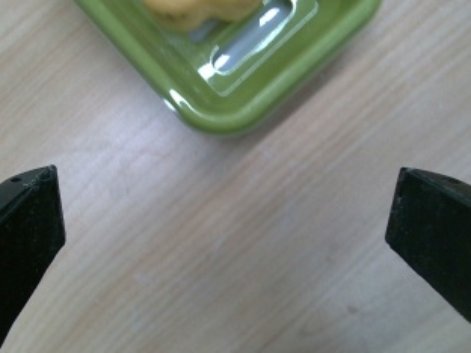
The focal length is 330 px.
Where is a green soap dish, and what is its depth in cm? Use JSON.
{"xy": [224, 71], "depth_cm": 14.5}
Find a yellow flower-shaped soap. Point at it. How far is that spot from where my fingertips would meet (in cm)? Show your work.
Where the fingertips would meet: at (219, 178), depth ≈ 11.2 cm
Yellow flower-shaped soap: at (181, 9), depth ≈ 12.3 cm
Ahead = object depth − fingertip depth = 12.3 − 11.2 = 1.1 cm
Right of the fingertips ≈ -1.3 cm
Down from the fingertips ≈ -6.3 cm
Total distance = √(ahead² + right² + down²) = √(1.1² + (-1.3)² + (-6.3)²) = 6.5 cm
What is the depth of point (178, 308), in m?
0.16
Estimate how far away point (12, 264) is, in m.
0.07
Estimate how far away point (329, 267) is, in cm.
15.2
